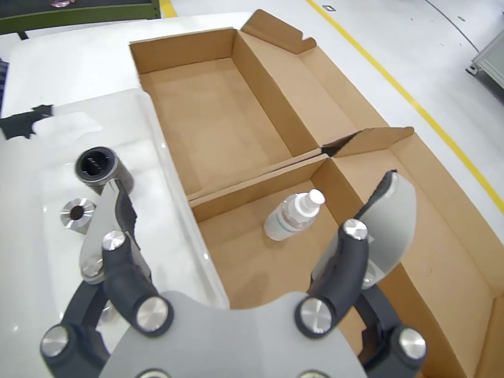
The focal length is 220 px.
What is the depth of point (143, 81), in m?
0.421
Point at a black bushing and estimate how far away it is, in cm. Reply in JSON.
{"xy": [95, 167], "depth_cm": 27.7}
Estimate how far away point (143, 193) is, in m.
0.321
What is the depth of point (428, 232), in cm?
32.4
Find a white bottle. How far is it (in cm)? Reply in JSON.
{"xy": [291, 215], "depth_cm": 22.8}
